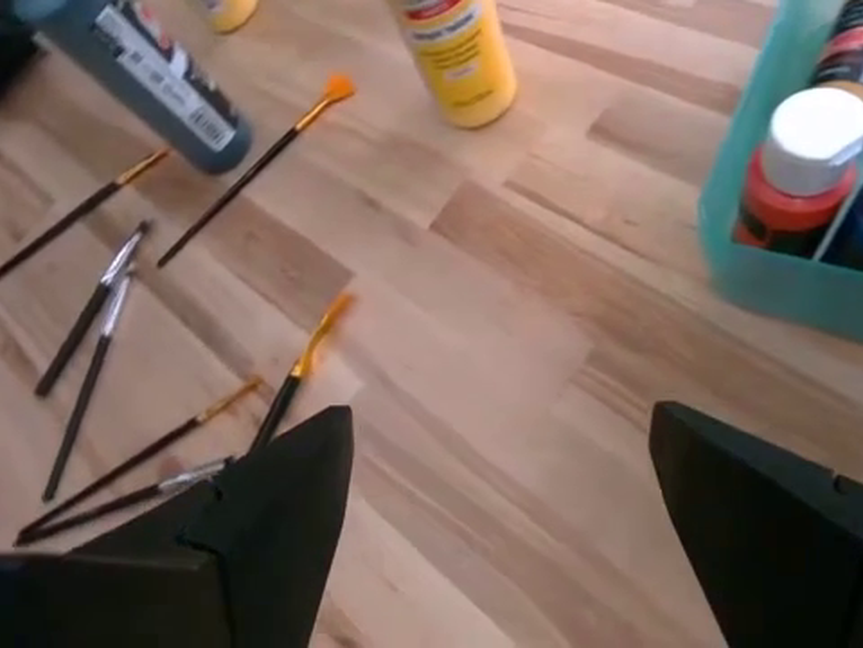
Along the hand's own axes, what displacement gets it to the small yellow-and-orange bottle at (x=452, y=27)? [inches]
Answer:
left 0.5 in, then up 3.6 in, then forward 8.5 in
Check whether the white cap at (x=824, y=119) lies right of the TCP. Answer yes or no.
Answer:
yes
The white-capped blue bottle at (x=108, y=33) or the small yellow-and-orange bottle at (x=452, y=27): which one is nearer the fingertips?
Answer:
the small yellow-and-orange bottle
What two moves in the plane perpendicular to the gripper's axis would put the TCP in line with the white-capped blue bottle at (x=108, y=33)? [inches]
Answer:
left 7.5 in, then up 3.6 in
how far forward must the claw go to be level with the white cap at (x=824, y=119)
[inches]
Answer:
3.6 in
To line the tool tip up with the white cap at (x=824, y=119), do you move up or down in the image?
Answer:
up
